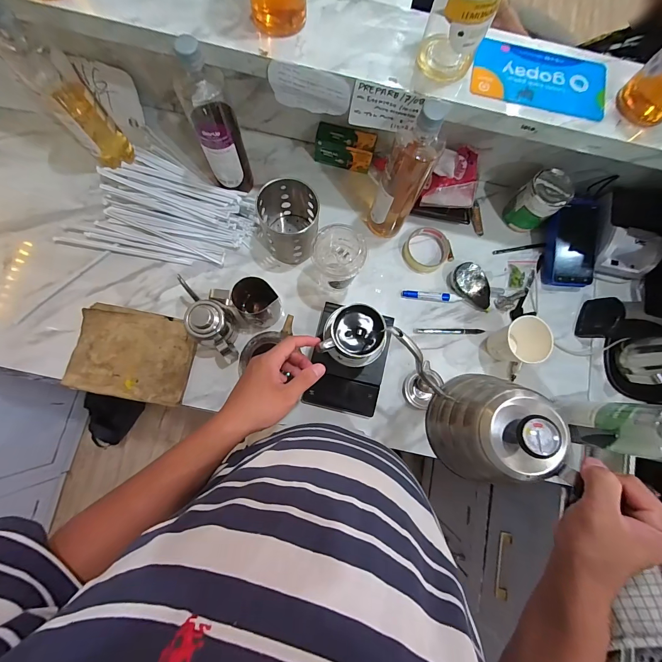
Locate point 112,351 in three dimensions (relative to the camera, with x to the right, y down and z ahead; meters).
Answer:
(-0.389, 0.036, 0.584)

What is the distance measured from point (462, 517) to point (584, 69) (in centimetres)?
103.2

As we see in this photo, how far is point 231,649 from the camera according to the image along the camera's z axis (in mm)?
161

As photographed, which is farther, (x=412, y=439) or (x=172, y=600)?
(x=412, y=439)

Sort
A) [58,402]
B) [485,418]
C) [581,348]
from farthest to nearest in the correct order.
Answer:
[58,402] → [581,348] → [485,418]

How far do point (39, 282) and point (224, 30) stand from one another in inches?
20.71

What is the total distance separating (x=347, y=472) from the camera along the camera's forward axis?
0.319 meters

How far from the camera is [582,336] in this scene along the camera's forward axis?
636mm

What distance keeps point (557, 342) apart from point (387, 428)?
37.2cm

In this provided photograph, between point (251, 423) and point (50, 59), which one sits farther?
point (50, 59)

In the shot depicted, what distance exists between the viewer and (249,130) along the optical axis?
67.2 centimetres

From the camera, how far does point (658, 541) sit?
0.261 m

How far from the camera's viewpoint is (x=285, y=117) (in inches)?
25.66

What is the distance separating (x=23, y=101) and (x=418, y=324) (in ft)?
2.906

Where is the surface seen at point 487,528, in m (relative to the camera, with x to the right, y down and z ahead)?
(0.389, 0.489, 0.812)

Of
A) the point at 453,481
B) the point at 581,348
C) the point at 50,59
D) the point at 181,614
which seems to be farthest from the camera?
the point at 453,481

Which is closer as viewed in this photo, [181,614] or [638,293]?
[181,614]

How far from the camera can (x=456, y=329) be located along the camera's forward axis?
62.6cm

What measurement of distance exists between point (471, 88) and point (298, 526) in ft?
1.765

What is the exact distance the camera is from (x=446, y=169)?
0.589 meters

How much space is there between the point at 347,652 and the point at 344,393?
1.357 feet

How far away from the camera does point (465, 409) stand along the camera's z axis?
0.352 meters

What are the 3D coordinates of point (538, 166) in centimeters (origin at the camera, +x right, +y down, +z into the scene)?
(39.5, -31.2, 62.4)
